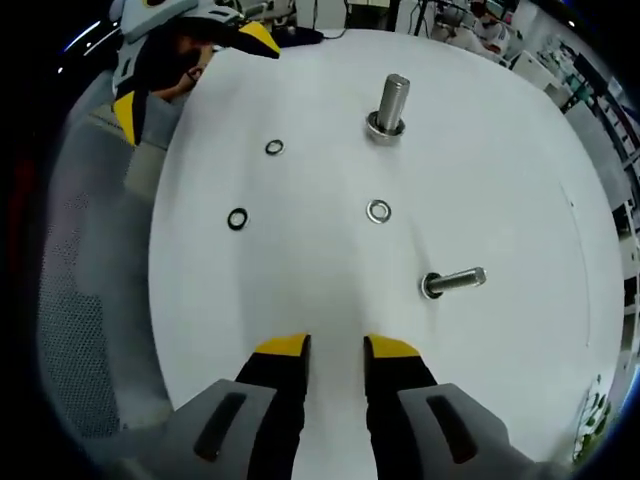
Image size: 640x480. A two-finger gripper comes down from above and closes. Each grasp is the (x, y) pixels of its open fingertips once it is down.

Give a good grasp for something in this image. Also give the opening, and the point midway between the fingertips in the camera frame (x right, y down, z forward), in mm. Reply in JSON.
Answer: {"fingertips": [[366, 101], [414, 116]], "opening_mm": 41, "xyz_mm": [52, -110, 141]}

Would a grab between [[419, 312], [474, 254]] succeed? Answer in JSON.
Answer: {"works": true}

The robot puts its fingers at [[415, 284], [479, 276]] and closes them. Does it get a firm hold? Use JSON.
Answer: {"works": true}

